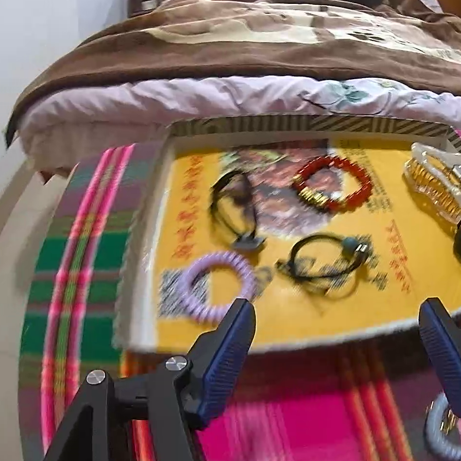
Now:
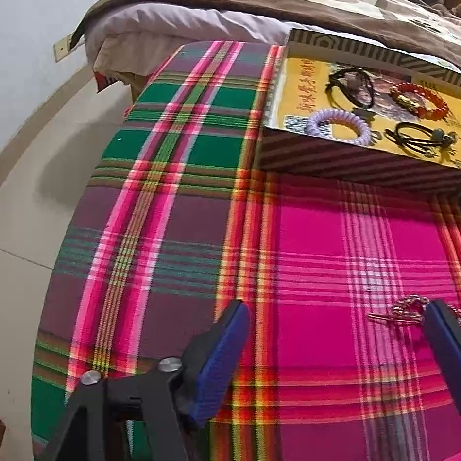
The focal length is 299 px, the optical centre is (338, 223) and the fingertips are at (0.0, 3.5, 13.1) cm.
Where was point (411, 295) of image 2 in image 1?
out of view
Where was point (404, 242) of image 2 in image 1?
[300, 430]
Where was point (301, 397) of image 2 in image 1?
out of view
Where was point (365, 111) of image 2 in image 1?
[246, 245]
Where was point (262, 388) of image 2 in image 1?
out of view
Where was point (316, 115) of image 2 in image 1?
[190, 270]
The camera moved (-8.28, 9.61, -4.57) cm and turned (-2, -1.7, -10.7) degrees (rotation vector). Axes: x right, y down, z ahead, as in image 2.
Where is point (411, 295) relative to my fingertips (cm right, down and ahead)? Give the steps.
Same point in image 1: out of view, so can't triangulate
Depth ≈ 16.8 cm
Right of the camera ≈ 4.2 cm
Down from the camera ≈ 4.2 cm
Offset = (right, down, depth) - fingertips = (4.2, 4.2, 16.8) - (0.0, 3.5, 13.1) = (4.2, 0.7, 3.7) cm
Between the fingers? no
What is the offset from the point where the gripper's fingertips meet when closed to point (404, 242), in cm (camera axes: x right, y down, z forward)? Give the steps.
Same point in image 1: (300, 430)
Lens distortion: too large to triangulate
Depth ≈ 19.1 cm
Right of the camera = (x - centre x) · depth / focal length = (404 - 338) · 19.1 / 299 = 4.2 cm
Down from the camera = (y - centre y) · depth / focal length = (242 - 223) · 19.1 / 299 = 1.2 cm
Offset = (right, down, depth) - fingertips = (4.2, 1.2, 19.1) - (0.0, 3.5, 13.1) = (4.2, -2.3, 6.0) cm
Between the fingers? no
